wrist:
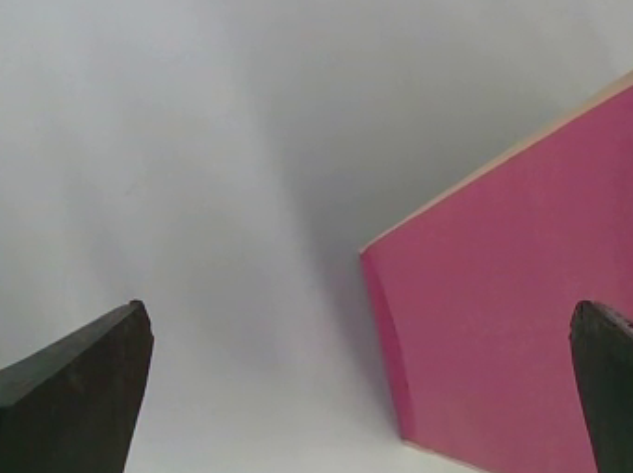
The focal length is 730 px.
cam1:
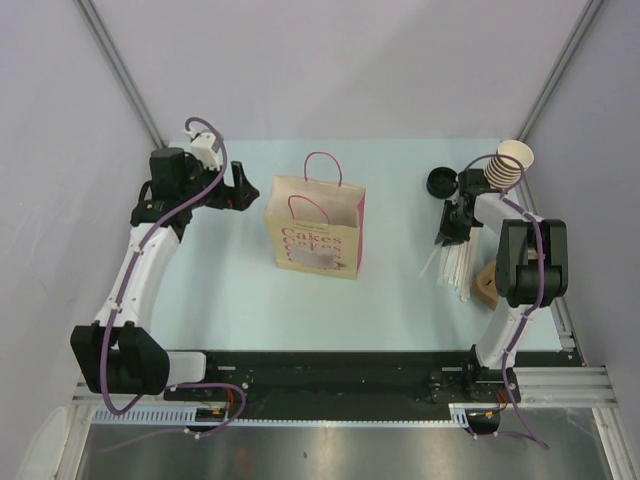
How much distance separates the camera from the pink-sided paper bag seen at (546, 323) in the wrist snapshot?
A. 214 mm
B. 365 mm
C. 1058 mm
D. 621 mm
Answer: A.
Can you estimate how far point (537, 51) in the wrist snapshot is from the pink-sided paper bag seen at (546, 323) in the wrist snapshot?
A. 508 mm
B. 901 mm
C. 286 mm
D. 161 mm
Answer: C.
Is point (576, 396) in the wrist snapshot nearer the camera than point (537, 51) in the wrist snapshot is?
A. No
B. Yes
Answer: B.
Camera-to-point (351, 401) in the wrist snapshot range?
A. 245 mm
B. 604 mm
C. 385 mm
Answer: C.
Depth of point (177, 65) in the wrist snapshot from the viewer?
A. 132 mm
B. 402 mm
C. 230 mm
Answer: B.
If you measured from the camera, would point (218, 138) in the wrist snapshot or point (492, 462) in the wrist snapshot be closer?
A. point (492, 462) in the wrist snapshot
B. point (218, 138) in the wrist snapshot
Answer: A.
